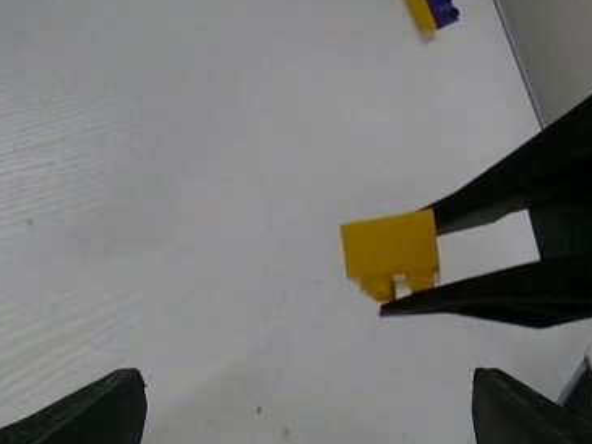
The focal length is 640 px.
**Question:** In this image, is the yellow lego at pixel x=386, y=250 less than 18 cm from the tips of the fingers? Reply YES or NO.
**Answer:** YES.

